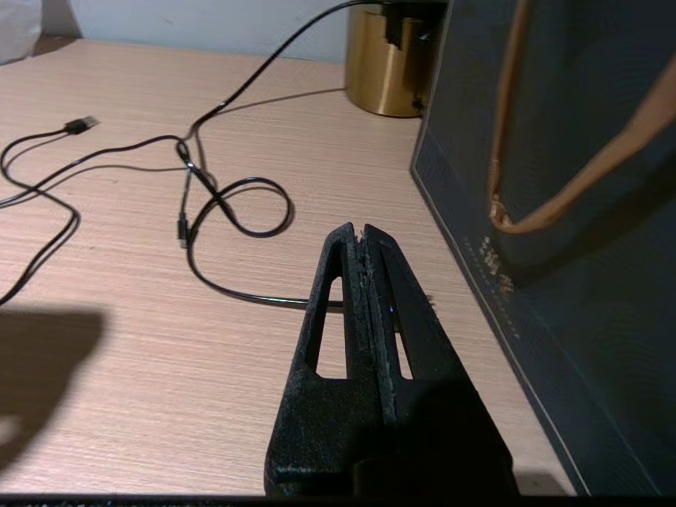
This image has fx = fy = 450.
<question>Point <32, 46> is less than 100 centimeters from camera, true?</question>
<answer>yes</answer>
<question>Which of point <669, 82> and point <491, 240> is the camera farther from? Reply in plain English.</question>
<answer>Between point <491, 240> and point <669, 82>, the one that lies farther from the camera is point <491, 240>.</answer>
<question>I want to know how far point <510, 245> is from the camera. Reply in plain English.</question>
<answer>Point <510, 245> appears at a camera distance of 30.9 centimeters.</answer>
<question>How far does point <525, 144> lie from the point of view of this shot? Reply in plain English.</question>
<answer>The distance between the lens and point <525, 144> is 26.4 centimeters.</answer>
